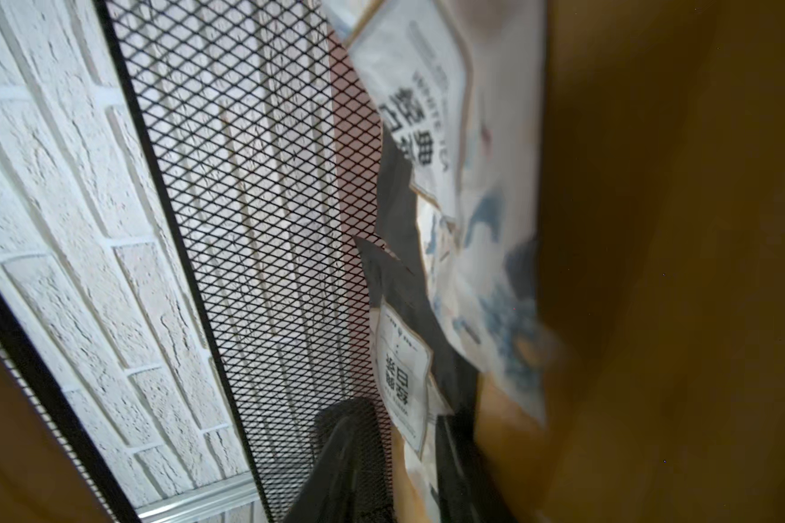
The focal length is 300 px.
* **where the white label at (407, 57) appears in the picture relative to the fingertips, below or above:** above
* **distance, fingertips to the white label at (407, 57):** 9.5 cm
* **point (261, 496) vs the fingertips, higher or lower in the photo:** lower
